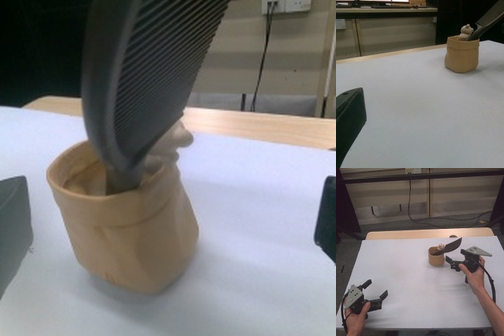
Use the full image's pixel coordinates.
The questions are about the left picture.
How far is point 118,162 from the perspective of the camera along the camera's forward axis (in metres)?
0.112

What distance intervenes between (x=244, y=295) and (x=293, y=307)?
26 mm

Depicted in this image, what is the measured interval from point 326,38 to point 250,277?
126.0 centimetres

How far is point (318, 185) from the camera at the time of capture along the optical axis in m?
0.248

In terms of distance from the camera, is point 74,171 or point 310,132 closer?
point 74,171

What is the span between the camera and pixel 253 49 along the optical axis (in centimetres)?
131.7

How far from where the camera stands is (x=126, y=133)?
0.099 m

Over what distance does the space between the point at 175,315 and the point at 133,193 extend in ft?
0.260

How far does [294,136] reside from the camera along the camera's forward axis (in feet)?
1.143

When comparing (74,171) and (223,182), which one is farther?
(223,182)

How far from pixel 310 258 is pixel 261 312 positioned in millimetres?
50

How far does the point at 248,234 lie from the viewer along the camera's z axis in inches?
8.52

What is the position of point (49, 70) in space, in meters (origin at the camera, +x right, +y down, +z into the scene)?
(-0.557, -0.458, 1.387)

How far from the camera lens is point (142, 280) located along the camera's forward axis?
0.568 feet

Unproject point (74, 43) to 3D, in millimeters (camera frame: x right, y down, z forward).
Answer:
(-392, -521, 1247)

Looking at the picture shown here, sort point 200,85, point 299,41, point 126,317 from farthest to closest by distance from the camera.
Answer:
point 200,85 → point 299,41 → point 126,317

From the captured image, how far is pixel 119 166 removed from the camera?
11.5cm
